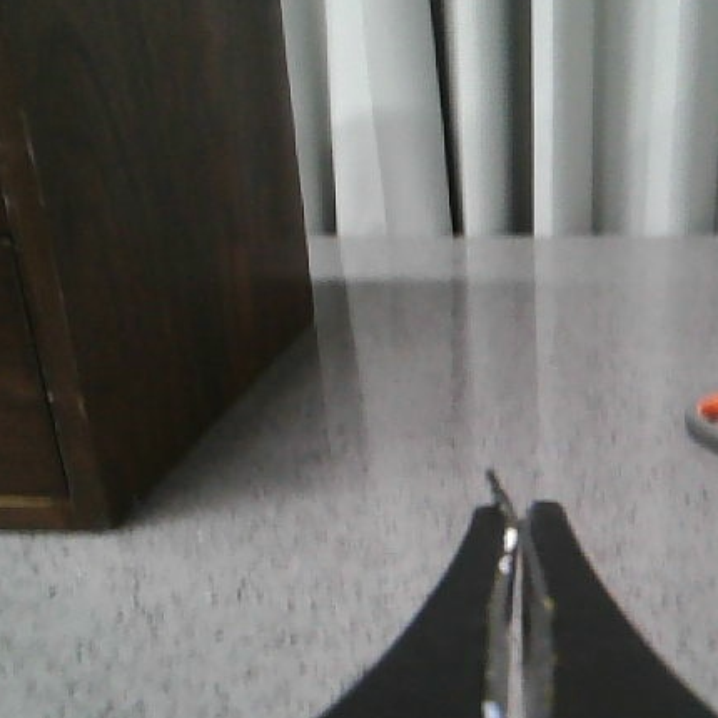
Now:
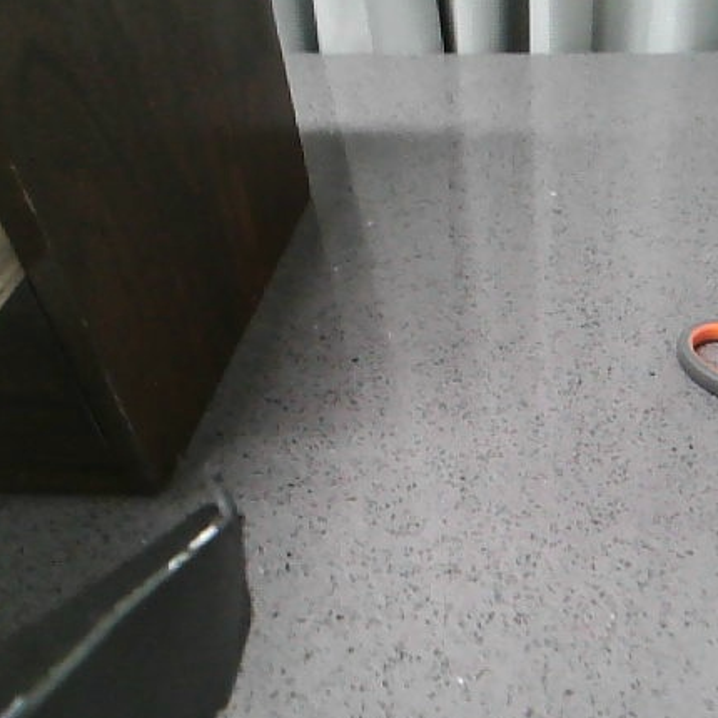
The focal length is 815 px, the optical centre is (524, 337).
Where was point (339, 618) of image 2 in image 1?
[293, 641]
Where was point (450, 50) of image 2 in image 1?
[458, 236]
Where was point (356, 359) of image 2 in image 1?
[342, 431]
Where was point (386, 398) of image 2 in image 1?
[371, 458]
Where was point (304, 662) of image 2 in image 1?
[245, 680]
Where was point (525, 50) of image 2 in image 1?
[529, 235]
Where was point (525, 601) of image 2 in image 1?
hidden
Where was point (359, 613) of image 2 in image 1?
[318, 636]
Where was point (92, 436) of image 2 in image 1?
[45, 447]
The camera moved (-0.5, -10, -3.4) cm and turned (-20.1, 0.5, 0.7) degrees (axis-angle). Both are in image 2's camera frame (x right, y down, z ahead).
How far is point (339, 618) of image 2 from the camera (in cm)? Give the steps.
Match in image 1: (293, 641)
Lens distortion: small
Without the rotation = (293, 641) rotated by (20.1, -0.5, -0.7) degrees = (302, 345)
Shift in y = 345 - 618 = -273 px
Pixels from centre = 345 - 337 = 8 px
Depth = (focal length · move down - pixels from centre · move ahead) / shift = (815 · (-10) - 8 · (-3.4)) / (-273) = (-8150 - (-27.2)) / (-273) = -8122.8 / (-273) = 29.8 cm
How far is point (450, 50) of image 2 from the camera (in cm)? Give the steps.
Match in image 1: (458, 236)
Lens distortion: small
Without the rotation = (458, 236) rotated by (20.1, -0.5, -0.7) degrees = (439, -80)
Shift in y = -80 - 50 = -130 px
Pixels from centre = -80 - 337 = -417 px
Depth = (focal length · move down - pixels from centre · move ahead) / shift = (815 · (-10) - (-417) · (-3.4)) / (-130) = (-8150 - 1417.8) / (-130) = -9567.8 / (-130) = 73.6 cm
